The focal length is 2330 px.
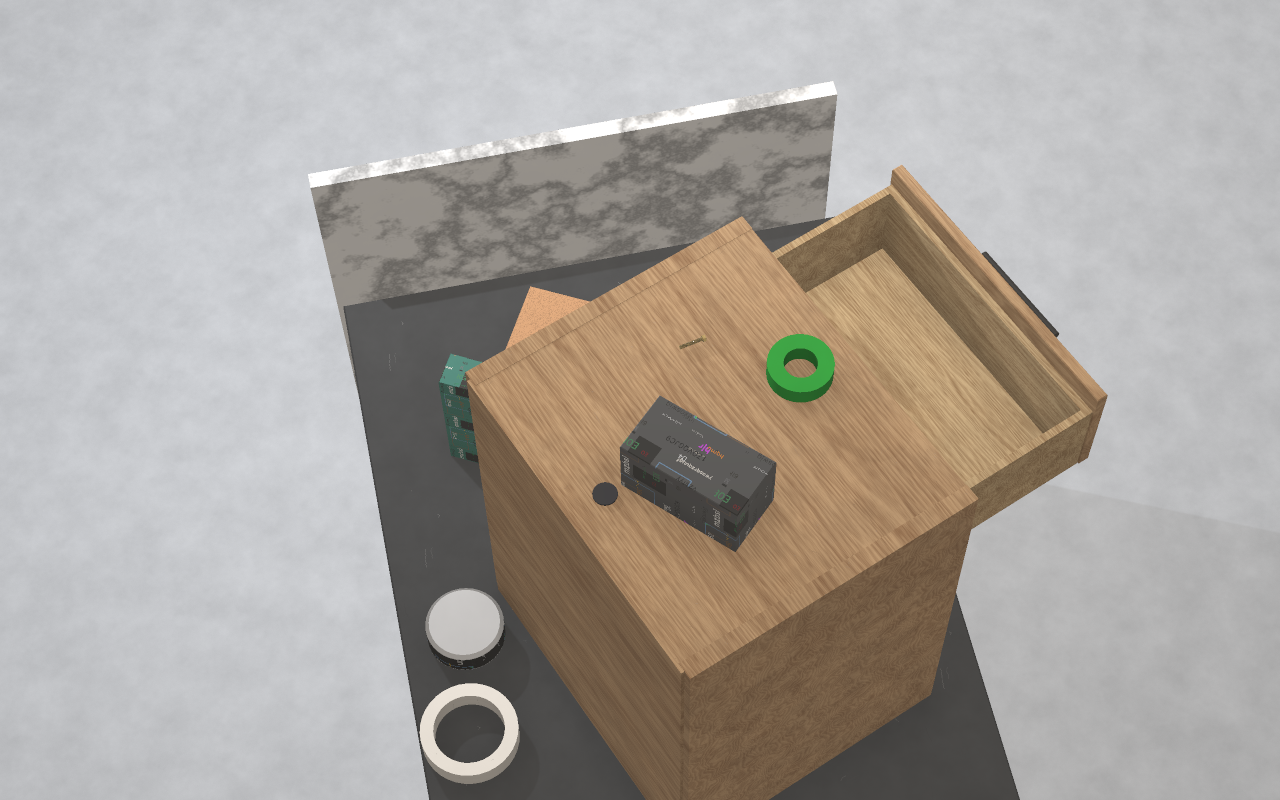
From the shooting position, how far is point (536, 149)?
2718mm

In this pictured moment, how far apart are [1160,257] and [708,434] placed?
5.790 ft

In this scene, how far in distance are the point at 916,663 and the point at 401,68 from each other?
1806 mm

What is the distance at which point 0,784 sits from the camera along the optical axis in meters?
3.229

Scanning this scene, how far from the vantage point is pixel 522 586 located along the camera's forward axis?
8.028ft

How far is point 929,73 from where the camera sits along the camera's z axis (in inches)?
150.80

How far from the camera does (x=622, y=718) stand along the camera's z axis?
2344 millimetres

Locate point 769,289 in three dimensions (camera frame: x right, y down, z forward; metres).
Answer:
(0.124, -0.106, 2.229)

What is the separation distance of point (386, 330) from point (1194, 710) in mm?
1300

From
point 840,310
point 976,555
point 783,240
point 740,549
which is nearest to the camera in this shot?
point 740,549

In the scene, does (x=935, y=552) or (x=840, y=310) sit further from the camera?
(x=840, y=310)

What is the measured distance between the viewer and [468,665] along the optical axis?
2.511 meters

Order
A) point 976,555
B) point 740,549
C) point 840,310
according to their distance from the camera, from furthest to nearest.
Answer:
point 976,555
point 840,310
point 740,549

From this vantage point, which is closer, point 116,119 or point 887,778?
point 887,778

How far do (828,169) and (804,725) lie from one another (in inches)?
32.58

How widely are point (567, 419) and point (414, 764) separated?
3.961 feet

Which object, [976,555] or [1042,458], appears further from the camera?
[976,555]

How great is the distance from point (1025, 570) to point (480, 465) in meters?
1.287

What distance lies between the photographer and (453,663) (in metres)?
2.510

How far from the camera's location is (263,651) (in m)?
3.325

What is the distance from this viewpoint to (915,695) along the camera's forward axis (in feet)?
8.112

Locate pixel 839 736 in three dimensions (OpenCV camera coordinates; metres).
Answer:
(0.207, 0.350, 2.423)

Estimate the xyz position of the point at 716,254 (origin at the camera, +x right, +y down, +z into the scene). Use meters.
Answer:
(0.074, -0.140, 2.250)
